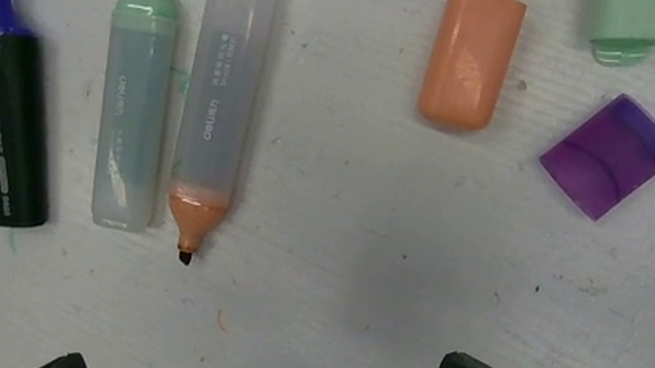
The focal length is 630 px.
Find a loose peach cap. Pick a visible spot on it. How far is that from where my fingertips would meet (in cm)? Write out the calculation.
Where the fingertips would meet: at (261, 340), depth ≈ 14.9 cm
Loose peach cap: at (472, 57), depth ≈ 18.8 cm
Ahead = object depth - fingertip depth = 18.8 - 14.9 = 3.9 cm
Right of the fingertips ≈ 6.4 cm
Down from the fingertips ≈ -8.1 cm
Total distance = sqrt(ahead^2 + right^2 + down^2) = sqrt(3.9^2 + 6.4^2 + (-8.1)^2) = 11.0 cm
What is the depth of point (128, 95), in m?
0.22
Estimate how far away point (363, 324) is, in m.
0.23
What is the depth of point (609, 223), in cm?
20.3
